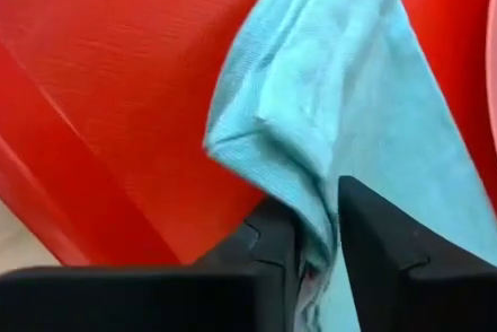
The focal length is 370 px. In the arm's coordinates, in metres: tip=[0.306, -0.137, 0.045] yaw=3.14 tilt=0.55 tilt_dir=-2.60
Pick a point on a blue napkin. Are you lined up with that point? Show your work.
Blue napkin: at (328, 107)
Where the gripper would land: (267, 172)
Offset right in the image ≈ 0.004 m
Offset up in the image ≈ 0.026 m
Image right, in the arm's axes = (cos(yaw), sin(yaw)) = (cos(3.14), sin(3.14)) = (-1.000, 0.002)
Image up, in the arm's axes = (-sin(yaw), cos(yaw)) = (-0.002, -1.000)
Move = offset right × image right + offset up × image up = 0.004 × (-1.000, 0.002) + 0.026 × (-0.002, -1.000) = (-0.004, -0.026) m
New position = tip + move = (0.306, -0.137) + (-0.004, -0.026) = (0.302, -0.163) m
Distance to move = √((-0.004)² + (-0.026)²) = 0.026 m
Lined up (within 0.02 m)? 0.026 ≥ 0.02, so no
